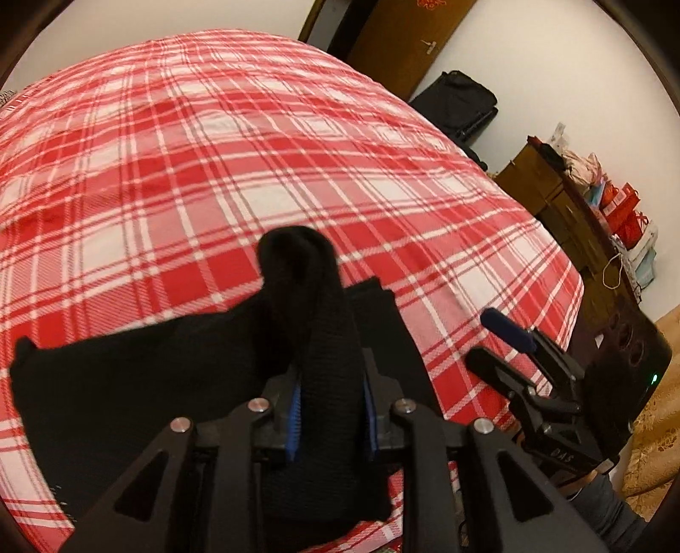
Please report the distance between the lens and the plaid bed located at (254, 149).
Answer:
~10.7 inches
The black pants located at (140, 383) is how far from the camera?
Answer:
~4.8 inches
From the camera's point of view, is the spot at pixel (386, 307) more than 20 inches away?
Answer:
no
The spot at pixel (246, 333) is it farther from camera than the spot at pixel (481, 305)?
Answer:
no
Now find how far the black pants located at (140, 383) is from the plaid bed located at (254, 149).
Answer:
~10.8 inches
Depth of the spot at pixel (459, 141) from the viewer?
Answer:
~62.8 inches
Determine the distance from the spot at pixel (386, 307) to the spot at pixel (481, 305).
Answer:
~4.9 inches
